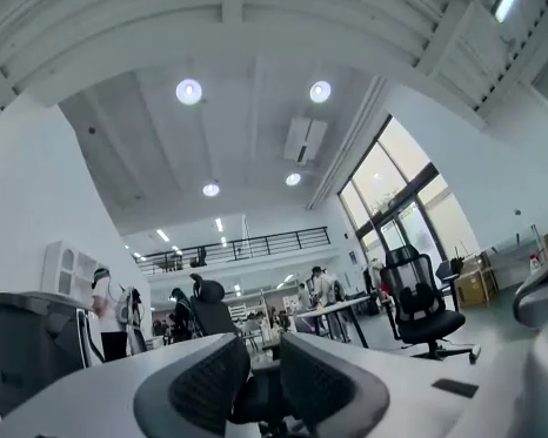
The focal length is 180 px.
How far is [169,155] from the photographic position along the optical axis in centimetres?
506.7

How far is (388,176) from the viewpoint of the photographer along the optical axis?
4401 millimetres

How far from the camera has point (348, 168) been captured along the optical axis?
5663 mm

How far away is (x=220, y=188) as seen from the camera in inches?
261.74

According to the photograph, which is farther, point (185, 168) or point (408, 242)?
point (185, 168)

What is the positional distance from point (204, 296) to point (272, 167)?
6040mm

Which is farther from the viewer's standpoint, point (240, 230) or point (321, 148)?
point (240, 230)

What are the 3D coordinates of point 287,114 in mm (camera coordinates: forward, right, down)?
(4926, 420, -3030)

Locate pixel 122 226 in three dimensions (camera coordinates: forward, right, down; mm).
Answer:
(5366, -5600, 78)

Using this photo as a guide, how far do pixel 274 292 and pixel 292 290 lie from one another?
72.4 centimetres

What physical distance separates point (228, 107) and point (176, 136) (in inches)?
67.61

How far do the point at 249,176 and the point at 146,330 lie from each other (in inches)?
226.24

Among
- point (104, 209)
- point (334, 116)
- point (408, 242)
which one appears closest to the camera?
point (104, 209)

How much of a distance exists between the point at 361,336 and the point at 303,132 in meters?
4.869

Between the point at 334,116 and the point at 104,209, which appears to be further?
the point at 334,116

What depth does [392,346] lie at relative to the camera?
70.05 inches

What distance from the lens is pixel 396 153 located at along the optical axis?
404.4 cm

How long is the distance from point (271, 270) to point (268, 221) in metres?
1.944

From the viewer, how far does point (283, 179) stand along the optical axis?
23.032ft

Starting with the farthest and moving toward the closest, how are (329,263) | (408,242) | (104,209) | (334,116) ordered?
(329,263), (334,116), (408,242), (104,209)

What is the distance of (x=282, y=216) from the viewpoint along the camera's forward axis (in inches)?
281.36

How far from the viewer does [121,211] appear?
17.981 ft

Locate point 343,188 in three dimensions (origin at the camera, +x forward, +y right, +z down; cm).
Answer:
(634.2, 251.6, -113.7)
